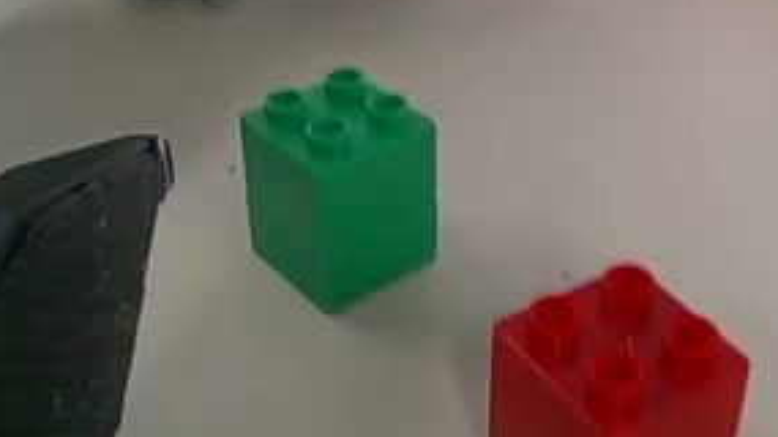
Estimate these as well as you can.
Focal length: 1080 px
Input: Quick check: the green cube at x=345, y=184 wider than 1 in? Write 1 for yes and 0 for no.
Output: 1
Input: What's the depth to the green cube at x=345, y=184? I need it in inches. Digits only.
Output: 8.8
